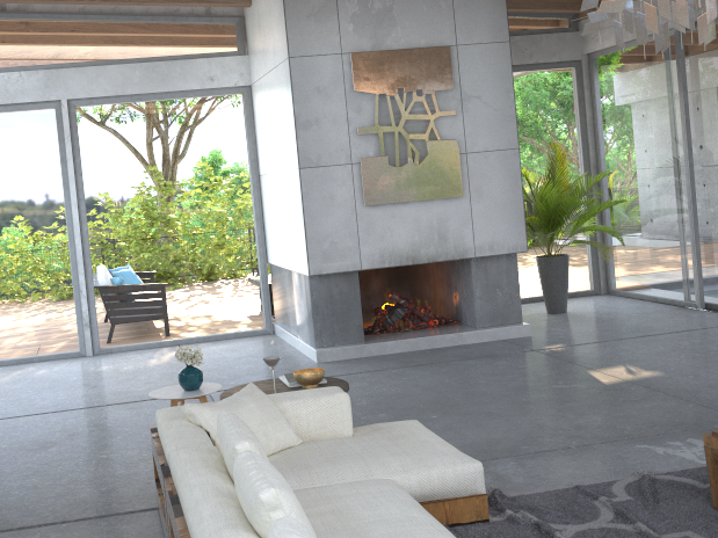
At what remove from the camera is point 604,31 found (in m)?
11.3

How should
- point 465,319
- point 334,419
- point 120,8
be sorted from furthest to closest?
point 120,8 → point 465,319 → point 334,419

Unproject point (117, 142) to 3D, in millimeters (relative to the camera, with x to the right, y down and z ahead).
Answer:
(-2527, -1330, 10582)

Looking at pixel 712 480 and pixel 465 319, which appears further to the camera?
pixel 465 319

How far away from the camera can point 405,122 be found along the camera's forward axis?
29.9ft

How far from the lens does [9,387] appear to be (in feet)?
29.8

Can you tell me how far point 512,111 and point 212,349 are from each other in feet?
12.3

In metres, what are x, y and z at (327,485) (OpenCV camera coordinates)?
(-0.13, 0.90, 4.34)

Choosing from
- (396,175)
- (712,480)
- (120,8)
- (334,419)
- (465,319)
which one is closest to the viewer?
(712,480)

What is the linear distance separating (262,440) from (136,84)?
21.7 feet

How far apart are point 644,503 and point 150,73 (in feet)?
24.4

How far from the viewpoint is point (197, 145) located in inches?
425

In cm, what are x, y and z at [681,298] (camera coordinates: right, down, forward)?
(321, 29, 1061)

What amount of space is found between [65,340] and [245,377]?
9.34 feet

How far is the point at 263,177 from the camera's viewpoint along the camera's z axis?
10701 mm

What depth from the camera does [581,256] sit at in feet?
39.4

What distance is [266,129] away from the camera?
33.7 feet

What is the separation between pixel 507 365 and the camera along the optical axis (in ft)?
27.1

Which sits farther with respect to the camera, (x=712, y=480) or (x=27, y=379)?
(x=27, y=379)

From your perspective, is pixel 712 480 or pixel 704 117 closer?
pixel 712 480

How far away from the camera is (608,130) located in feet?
38.0

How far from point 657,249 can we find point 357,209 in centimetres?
361

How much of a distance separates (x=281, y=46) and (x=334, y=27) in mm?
522
